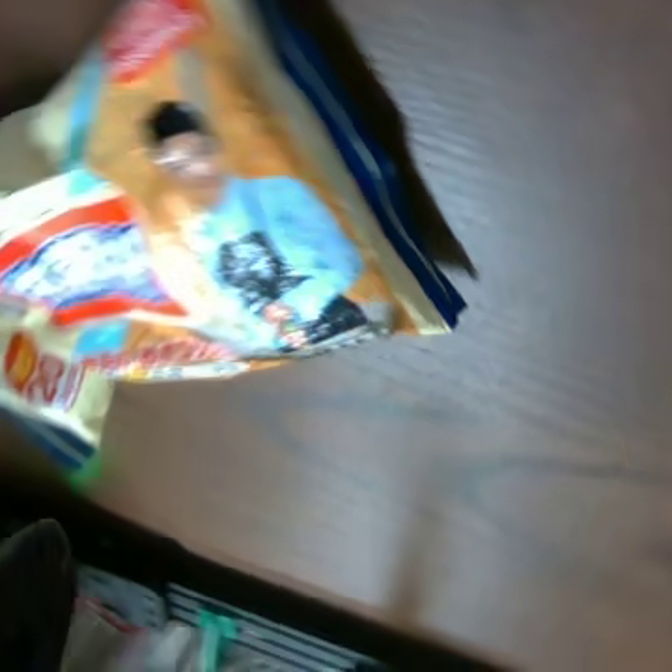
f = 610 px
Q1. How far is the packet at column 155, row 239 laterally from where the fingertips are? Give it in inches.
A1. left 2.4

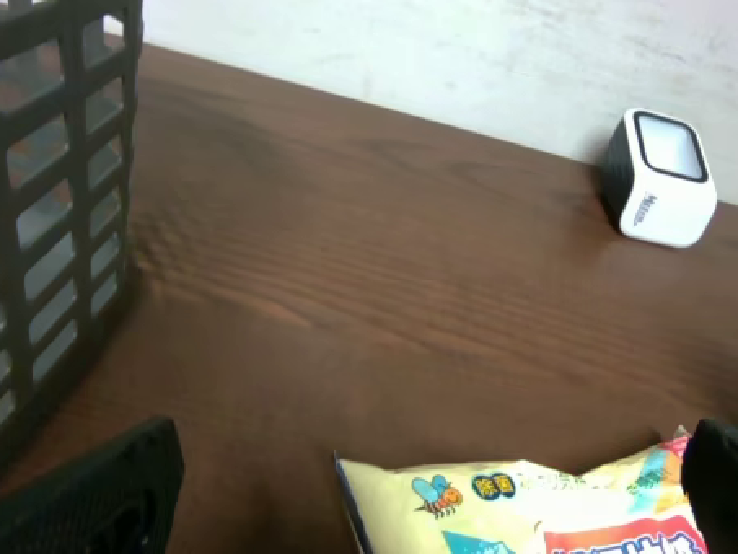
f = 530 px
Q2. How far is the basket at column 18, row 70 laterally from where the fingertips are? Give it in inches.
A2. left 4.4

